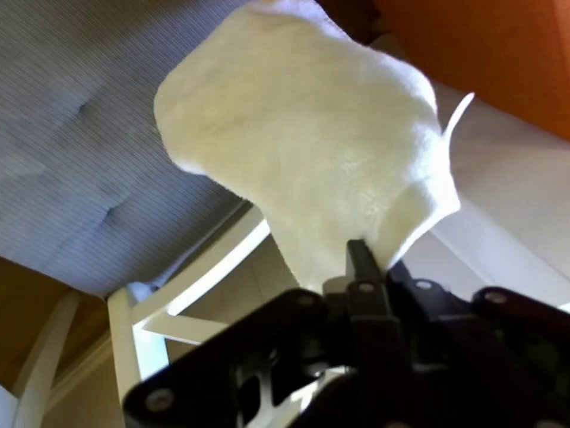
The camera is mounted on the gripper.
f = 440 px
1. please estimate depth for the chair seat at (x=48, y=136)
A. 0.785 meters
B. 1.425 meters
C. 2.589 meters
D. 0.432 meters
D. 0.432 meters
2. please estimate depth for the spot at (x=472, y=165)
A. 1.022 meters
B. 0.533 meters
B. 0.533 meters
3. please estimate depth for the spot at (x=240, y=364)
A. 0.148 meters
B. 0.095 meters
B. 0.095 meters
